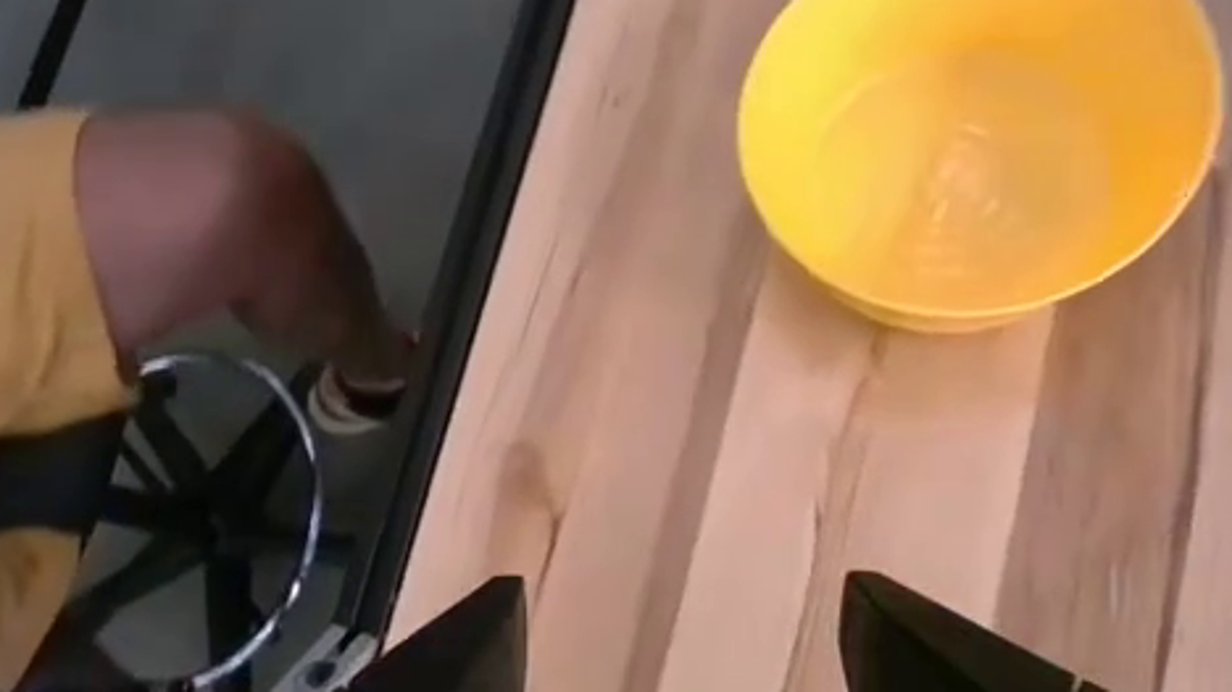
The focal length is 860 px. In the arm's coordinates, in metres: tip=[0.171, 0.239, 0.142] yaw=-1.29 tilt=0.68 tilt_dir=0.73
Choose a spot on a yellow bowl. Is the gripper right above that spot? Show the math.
Yellow bowl: pixel (980, 122)
Where the gripper would land: (820, 644)
Gap right in the picture ≈ 0.060 m
Gap up in the picture ≈ 0.160 m
Picture right, in the arm's axes = (cos(yaw), sin(yaw)) = (cos(-1.29), sin(-1.29)) = (0.277, -0.961)
Picture up, in the arm's axes = (-sin(yaw), cos(yaw)) = (0.961, 0.277)
Move = gap right · picture right + gap up · picture up = 0.060 · (0.277, -0.961) + 0.160 · (0.961, 0.277) = (0.170, -0.013) m
New position = tip + move = (0.171, 0.239) + (0.170, -0.013) = (0.341, 0.226) m
Distance to move = √(0.170² + (-0.013)²) = 0.170 m
Lined up (within 0.02 m)? 0.170 ≥ 0.02, so no
